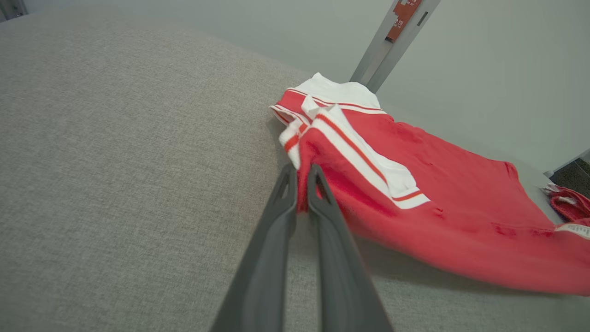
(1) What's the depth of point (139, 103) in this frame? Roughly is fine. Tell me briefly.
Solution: The camera is 209 mm from point (139, 103).
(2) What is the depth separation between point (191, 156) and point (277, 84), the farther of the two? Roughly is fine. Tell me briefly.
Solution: Point (277, 84) is 118 mm farther back.
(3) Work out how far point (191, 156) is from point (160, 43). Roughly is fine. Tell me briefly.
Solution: Just about 199 mm.
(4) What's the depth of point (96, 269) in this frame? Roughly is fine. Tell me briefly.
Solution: 126 mm, roughly.
